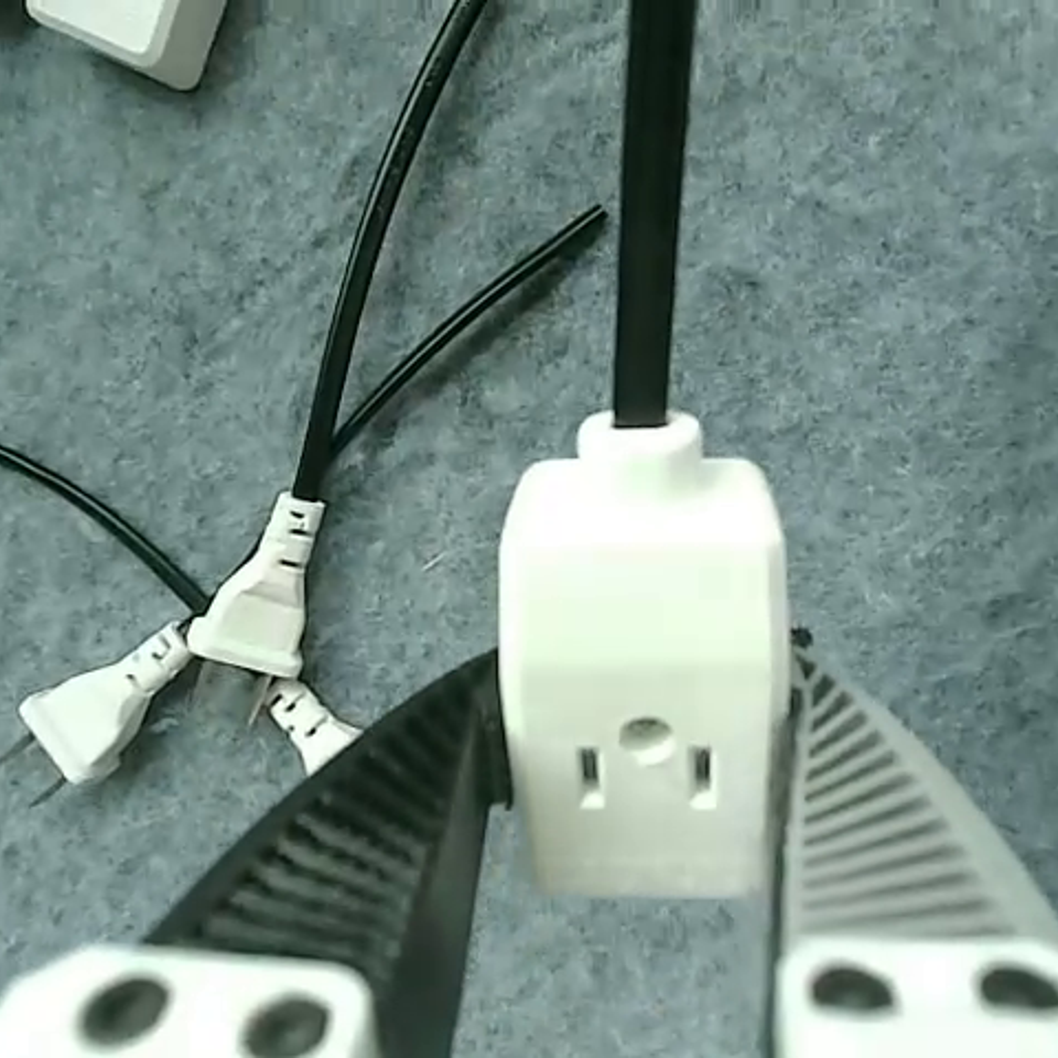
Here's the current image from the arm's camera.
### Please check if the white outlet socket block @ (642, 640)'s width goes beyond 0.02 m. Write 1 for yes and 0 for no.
1

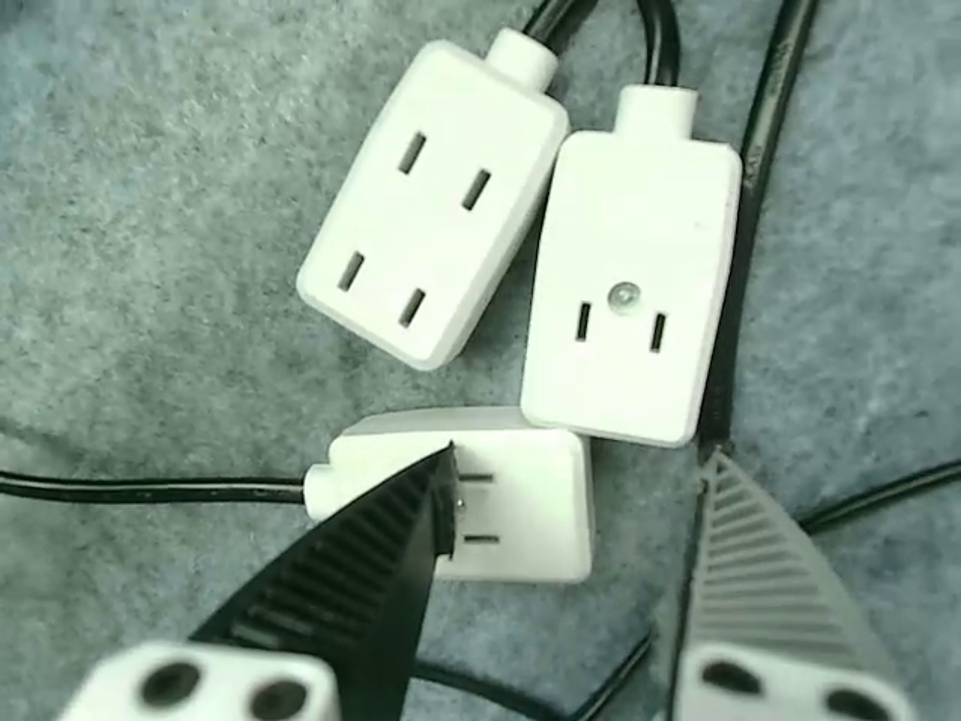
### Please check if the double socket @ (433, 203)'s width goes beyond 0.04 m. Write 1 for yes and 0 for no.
0

